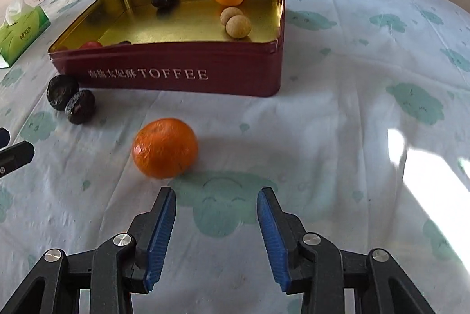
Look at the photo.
(1) If the robot picked up the dark fruit seen at x=63, y=86, which horizontal direction would it need to carry it to reach the orange fruit seen at x=166, y=144?
Solution: right
(2) Does the orange fruit seen at x=166, y=144 measure more than 0.019 metres in width? Return a boolean.
Solution: True
(3) When the dark fruit seen at x=63, y=86 is moved over to the orange fruit seen at x=166, y=144, does it end up farther from the camera or closer to it?
Solution: closer
